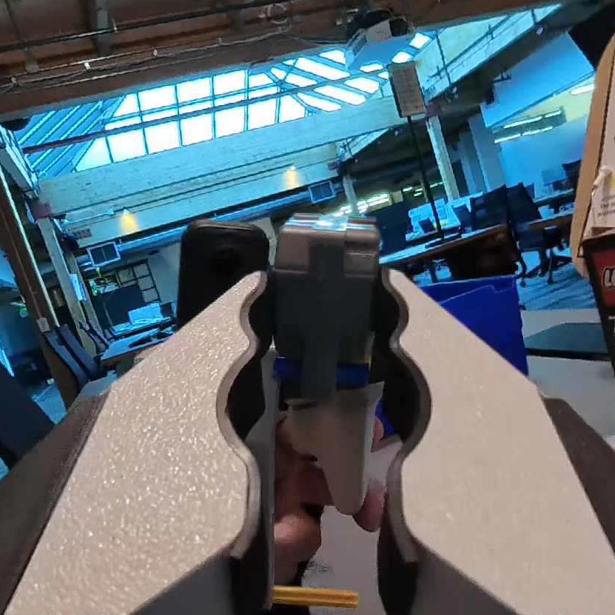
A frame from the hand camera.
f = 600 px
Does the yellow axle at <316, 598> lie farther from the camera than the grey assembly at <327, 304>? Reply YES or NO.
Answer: YES
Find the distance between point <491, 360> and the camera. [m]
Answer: Depth: 0.100 m.
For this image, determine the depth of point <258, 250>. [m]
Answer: About 0.309 m.
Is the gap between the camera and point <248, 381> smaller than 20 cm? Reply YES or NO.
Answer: YES
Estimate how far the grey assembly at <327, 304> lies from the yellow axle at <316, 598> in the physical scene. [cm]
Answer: Estimated: 13.6 cm.
